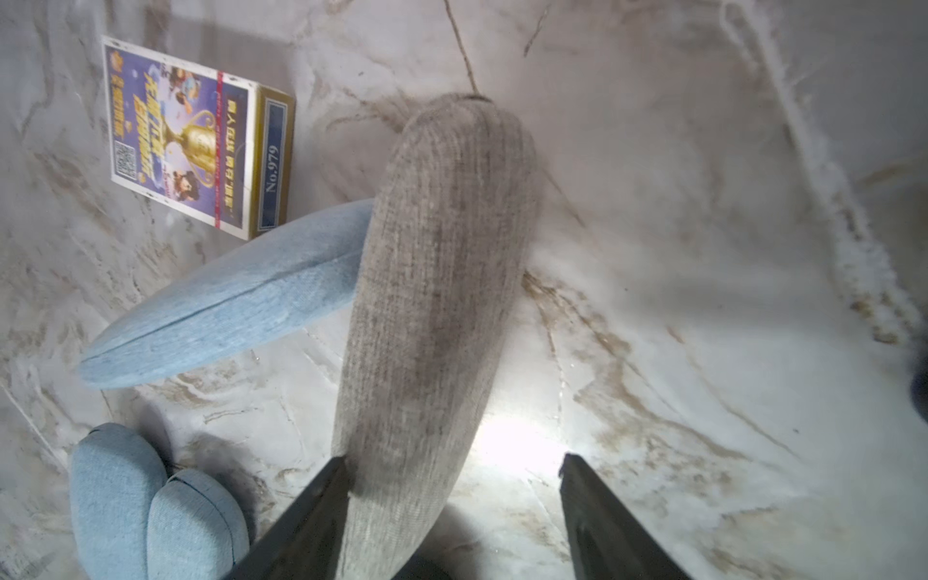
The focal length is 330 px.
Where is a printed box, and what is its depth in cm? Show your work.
Pixel: (201, 127)
Edge pixels: (170, 206), (212, 69)
Apparent size = √((212 - 170)² + (206 - 69)²) = 143 px
Real size ≈ 6.3 cm
Distance from the camera = focal length × real size / apparent size = 330 × 6.3 / 143 = 14.5 cm
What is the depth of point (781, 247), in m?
0.100
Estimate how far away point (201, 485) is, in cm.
20.1
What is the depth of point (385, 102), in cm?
12.7
